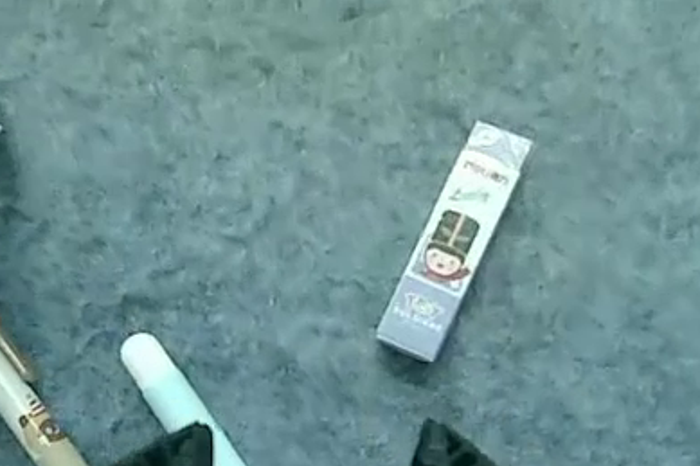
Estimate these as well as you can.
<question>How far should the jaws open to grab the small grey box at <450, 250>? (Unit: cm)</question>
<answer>1.6 cm</answer>
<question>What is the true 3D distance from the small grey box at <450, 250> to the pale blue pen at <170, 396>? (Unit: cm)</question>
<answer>8.2 cm</answer>
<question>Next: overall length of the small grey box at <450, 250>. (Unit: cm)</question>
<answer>6.1 cm</answer>
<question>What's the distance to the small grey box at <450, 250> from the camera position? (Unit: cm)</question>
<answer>20.1 cm</answer>
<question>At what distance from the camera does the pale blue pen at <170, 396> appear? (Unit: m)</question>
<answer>0.215 m</answer>
